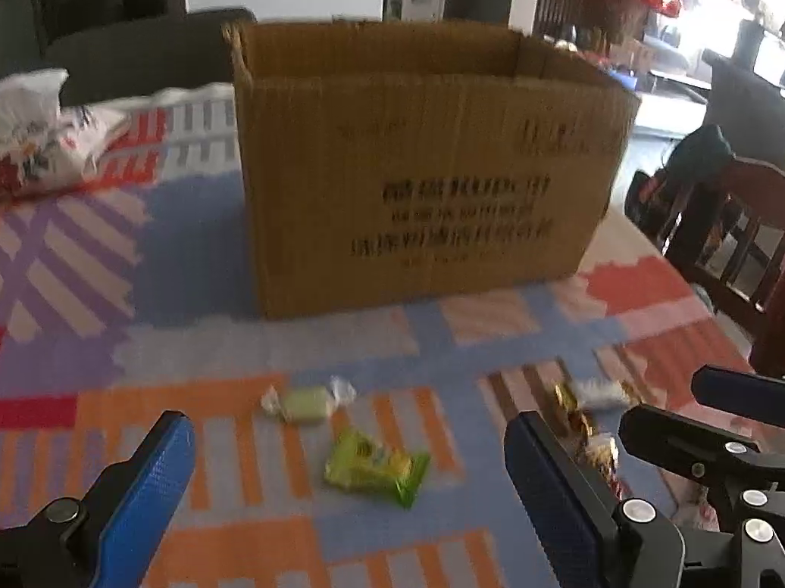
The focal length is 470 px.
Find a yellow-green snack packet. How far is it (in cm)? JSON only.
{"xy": [361, 464], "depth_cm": 21.0}
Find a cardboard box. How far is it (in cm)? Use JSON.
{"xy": [450, 156], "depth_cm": 22.7}
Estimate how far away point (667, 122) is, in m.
2.230
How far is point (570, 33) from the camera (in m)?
2.044
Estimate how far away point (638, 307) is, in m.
0.307
